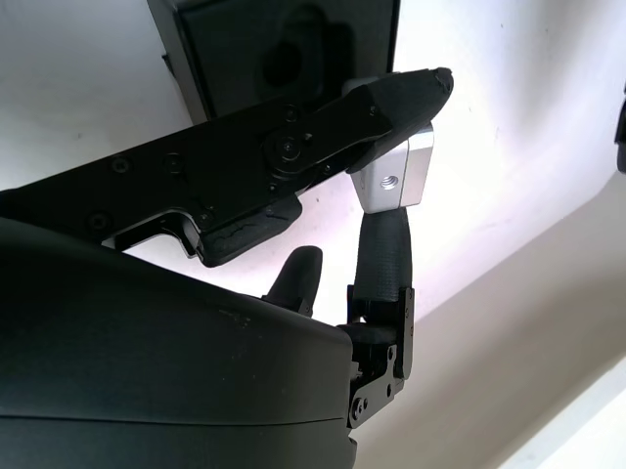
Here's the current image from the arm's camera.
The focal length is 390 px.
Quick one: the point at <576, 43> or the point at <162, 110>, which is farther out from the camera? Answer in a sentence. Seen from the camera, of the point at <162, 110> and the point at <576, 43> the further one is the point at <576, 43>.
Does the point at <311, 98> appear deeper in the image than the point at <120, 207>? yes
How far does the point at <444, 230> lie from the point of view of this shot? Give it in millimetres. Answer in a sentence. The z-distance from the camera to the point at <444, 230> is 490 mm.
So how far is the point at <292, 15> from the point at <162, 110>? Give it in millimetres. Answer in a sentence. The point at <292, 15> and the point at <162, 110> are 78 mm apart.
Estimate the camera's range to the point at <292, 15>. Give it in millimetres. Answer in a sentence. The picture puts the point at <292, 15> at a depth of 135 mm.
How far into the scene is the point at <70, 88>, counting from the camera? Give it in millimetres. Tell me briefly. The camera depth at the point at <70, 88> is 150 mm.
How far apart are the point at <120, 207> and the point at <444, 230> in real space, point to point? Give it in millimetres. Answer in a sentence. The actual distance between the point at <120, 207> and the point at <444, 230> is close to 461 mm.
